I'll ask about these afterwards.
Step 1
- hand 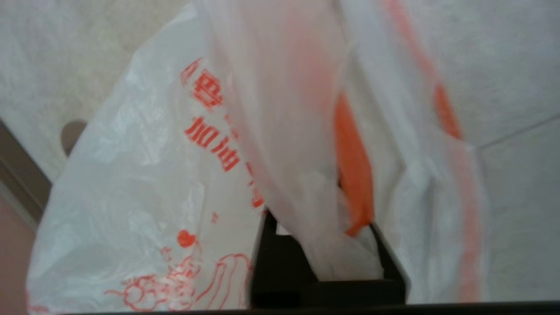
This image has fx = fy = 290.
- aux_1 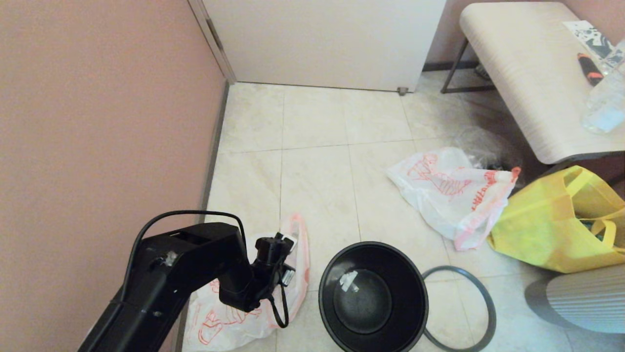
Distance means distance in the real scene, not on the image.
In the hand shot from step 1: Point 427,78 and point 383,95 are 0.031m apart.
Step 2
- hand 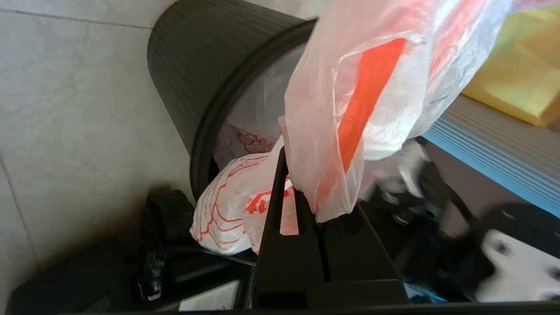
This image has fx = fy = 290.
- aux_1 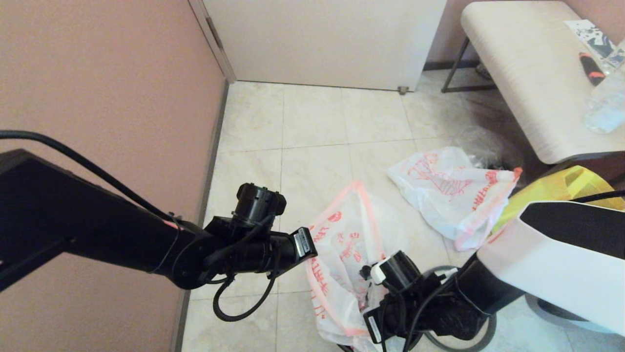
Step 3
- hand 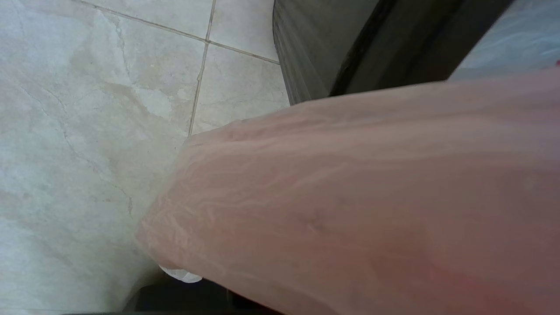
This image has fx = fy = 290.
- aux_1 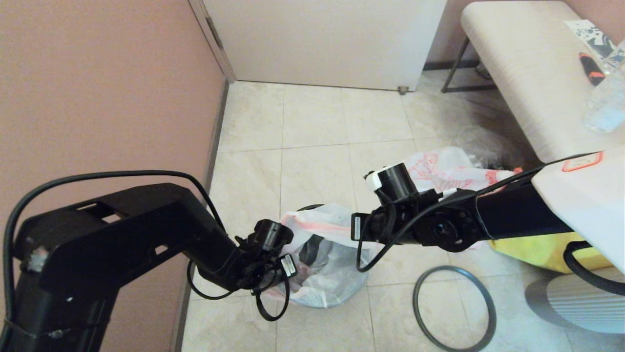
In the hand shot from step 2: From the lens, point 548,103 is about 0.490m away.
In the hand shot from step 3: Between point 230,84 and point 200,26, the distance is 0.067m.
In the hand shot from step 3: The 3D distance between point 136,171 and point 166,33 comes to 0.192m.
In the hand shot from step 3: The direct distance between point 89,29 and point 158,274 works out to 0.410m.
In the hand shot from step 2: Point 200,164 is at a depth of 0.218m.
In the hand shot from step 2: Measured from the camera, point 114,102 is 0.413m away.
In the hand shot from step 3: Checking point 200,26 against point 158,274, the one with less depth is point 200,26.
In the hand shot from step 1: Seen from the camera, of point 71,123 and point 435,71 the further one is point 71,123.
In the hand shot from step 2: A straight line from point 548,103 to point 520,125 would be 0.051m long.
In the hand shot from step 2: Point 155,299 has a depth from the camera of 0.363m.
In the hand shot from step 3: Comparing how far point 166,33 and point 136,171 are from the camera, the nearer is point 166,33.
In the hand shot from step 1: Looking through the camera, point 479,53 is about 0.185m away.
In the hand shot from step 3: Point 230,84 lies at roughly 0.331m from the camera.
